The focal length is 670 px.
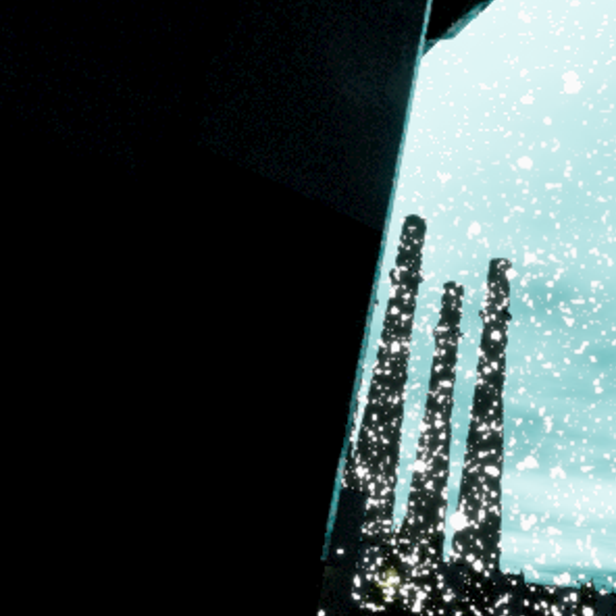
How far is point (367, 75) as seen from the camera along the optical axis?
127 inches

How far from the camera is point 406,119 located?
3299mm

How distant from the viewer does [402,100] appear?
10.8ft

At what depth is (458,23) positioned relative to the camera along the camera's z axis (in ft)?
19.4

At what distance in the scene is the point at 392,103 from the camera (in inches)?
128

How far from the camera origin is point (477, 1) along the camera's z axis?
554cm

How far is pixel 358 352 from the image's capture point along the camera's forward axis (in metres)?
2.78

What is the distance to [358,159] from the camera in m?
3.06

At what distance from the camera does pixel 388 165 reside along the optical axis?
10.3 feet
